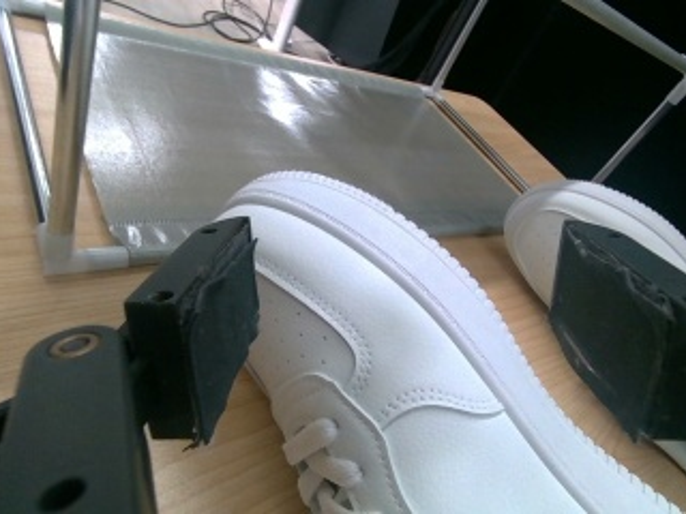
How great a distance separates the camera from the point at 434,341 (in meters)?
0.152

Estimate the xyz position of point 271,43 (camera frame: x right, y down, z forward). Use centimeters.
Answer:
(-31.3, -94.1, 207.5)

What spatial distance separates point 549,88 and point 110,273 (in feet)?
4.955

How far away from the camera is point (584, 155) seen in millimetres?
1331

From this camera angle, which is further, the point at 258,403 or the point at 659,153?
the point at 659,153

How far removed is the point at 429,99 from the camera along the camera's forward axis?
62.5cm

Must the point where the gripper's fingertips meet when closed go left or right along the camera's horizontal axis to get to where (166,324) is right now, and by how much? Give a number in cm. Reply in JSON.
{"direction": "left", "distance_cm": 4.5}

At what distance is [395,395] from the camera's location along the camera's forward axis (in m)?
0.147

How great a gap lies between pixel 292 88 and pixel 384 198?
15.9 cm

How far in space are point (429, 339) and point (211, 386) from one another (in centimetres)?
8.7

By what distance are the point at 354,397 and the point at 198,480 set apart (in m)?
0.082

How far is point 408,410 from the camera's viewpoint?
0.475 ft

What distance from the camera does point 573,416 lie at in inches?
11.89

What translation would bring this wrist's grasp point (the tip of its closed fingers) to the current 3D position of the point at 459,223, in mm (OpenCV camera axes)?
(87, -32, 301)

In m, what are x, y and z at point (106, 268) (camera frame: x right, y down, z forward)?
(-0.116, 0.006, 0.238)

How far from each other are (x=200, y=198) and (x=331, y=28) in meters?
2.023

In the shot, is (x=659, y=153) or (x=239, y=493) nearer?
(x=239, y=493)

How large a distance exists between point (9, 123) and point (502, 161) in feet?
1.598

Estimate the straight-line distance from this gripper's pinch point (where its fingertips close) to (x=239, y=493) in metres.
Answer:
0.137

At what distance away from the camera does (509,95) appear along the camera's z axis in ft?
5.089

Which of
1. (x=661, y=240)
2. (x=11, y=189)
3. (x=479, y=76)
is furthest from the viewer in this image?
(x=479, y=76)

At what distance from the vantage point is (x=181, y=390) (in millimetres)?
76

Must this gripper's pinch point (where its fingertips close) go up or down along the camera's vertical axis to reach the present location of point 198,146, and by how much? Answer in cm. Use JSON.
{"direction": "up", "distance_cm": 8.0}

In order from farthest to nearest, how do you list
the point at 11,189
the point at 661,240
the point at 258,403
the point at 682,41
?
the point at 682,41 > the point at 661,240 > the point at 11,189 > the point at 258,403

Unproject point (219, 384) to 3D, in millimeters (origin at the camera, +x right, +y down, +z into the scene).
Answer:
(-22, 23, 86)

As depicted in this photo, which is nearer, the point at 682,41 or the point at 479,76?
the point at 682,41

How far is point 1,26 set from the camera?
13.02 inches
